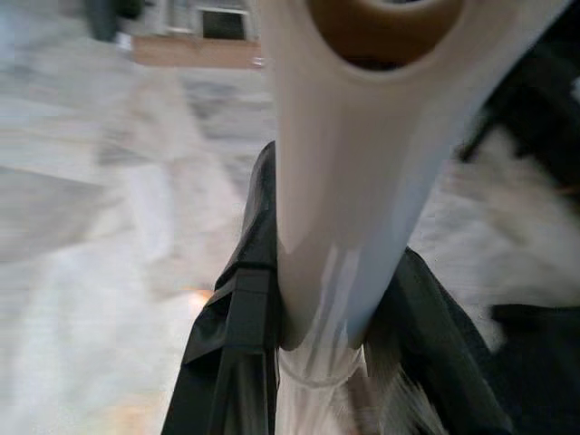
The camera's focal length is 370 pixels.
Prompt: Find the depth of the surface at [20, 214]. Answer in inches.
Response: about 36.0 in

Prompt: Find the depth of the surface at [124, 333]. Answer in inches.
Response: about 31.3 in

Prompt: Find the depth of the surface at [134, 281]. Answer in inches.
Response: about 33.8 in

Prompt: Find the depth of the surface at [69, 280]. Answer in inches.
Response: about 33.2 in

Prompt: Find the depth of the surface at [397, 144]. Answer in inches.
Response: about 2.2 in

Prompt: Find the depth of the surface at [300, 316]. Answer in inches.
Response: about 2.8 in

